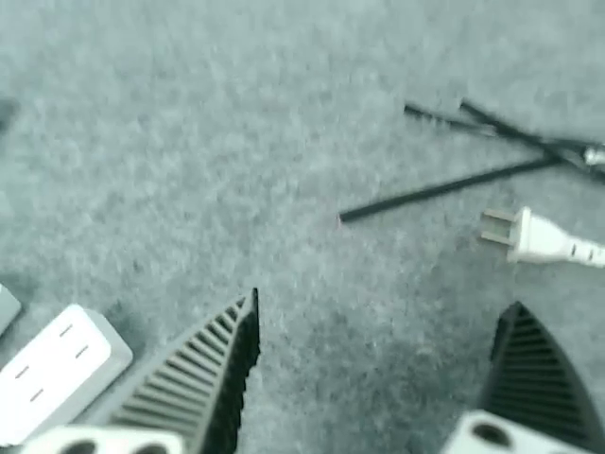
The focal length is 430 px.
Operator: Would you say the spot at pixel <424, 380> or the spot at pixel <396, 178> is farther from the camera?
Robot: the spot at pixel <396, 178>
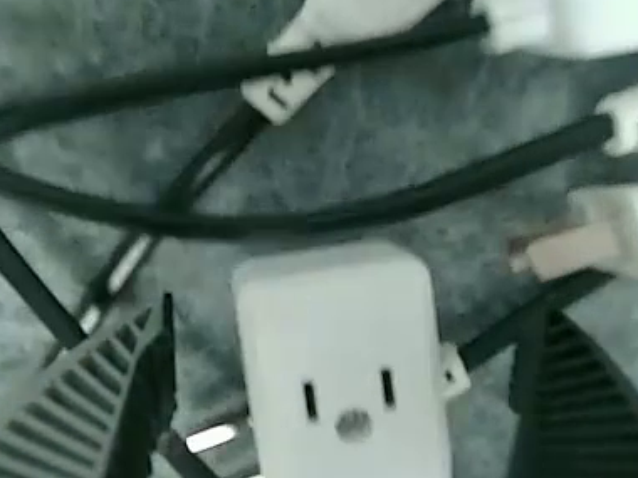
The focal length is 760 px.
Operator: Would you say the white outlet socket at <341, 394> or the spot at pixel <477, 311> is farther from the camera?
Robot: the spot at pixel <477, 311>
